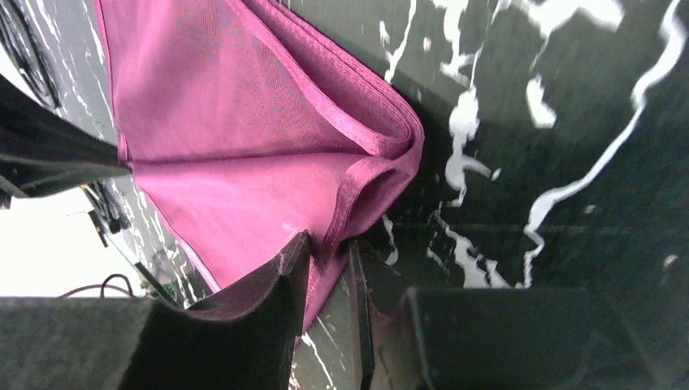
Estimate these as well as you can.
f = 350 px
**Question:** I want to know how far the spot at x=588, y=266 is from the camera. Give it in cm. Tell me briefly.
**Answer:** I'd say 9.1 cm.

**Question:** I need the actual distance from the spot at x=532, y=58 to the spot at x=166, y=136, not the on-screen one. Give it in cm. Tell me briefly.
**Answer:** Approximately 23.6 cm.

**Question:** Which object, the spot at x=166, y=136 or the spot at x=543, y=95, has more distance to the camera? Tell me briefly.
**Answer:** The spot at x=166, y=136, I'd say.

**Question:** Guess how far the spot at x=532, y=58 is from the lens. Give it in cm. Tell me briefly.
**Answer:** 8.0 cm from the camera.

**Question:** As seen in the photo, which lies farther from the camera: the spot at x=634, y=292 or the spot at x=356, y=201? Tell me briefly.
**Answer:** The spot at x=356, y=201 is further.

